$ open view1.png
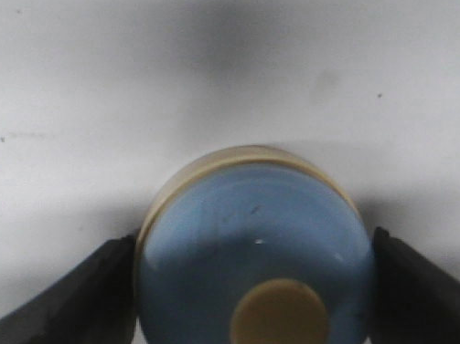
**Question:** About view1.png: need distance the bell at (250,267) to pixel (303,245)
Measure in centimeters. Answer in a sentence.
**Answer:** From the bell at (250,267) to pixel (303,245) it is 1.3 cm.

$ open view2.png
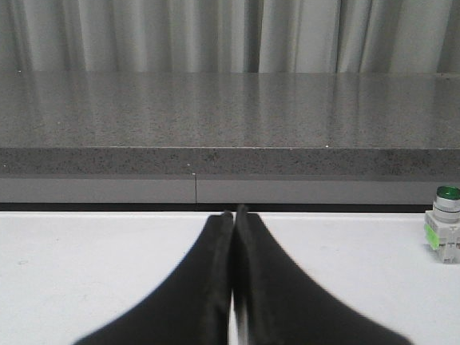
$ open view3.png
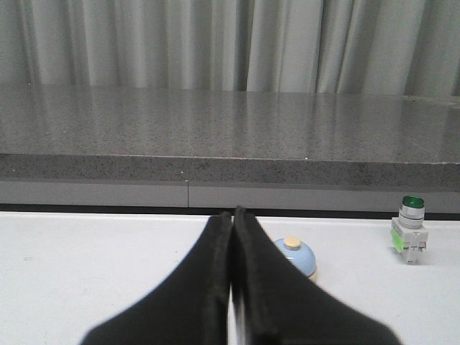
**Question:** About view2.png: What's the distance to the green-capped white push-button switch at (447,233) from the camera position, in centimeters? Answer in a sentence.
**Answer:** By my estimate, the green-capped white push-button switch at (447,233) is 42.5 cm from the camera.

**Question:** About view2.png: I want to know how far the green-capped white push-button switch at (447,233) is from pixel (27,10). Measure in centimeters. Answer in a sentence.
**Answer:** Measured point to point, the green-capped white push-button switch at (447,233) and pixel (27,10) are 109.9 cm apart.

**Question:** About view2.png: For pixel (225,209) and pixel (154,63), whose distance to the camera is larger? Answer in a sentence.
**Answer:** Of the two, pixel (225,209) and pixel (154,63), the farther is pixel (154,63).

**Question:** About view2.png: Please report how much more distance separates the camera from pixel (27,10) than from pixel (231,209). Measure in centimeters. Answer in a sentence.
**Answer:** From the camera, pixel (27,10) is more distant than pixel (231,209) by 46.3 cm.

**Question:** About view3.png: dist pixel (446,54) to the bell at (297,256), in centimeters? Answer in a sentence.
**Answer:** From pixel (446,54) to the bell at (297,256) it is 105.9 cm.

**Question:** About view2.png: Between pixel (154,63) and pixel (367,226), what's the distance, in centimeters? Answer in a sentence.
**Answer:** The 3D distance between pixel (154,63) and pixel (367,226) comes to 80.3 cm.

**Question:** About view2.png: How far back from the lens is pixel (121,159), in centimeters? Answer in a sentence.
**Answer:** By my estimate, pixel (121,159) is 52.1 cm from the camera.

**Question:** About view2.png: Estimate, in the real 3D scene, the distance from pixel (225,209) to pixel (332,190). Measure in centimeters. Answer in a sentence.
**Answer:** Pixel (225,209) and pixel (332,190) sit about 15.3 cm from each other.

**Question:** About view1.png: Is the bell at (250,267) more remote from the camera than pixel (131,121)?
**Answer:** No

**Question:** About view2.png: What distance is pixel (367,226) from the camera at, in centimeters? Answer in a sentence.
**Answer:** The camera depth at pixel (367,226) is 51.7 cm.

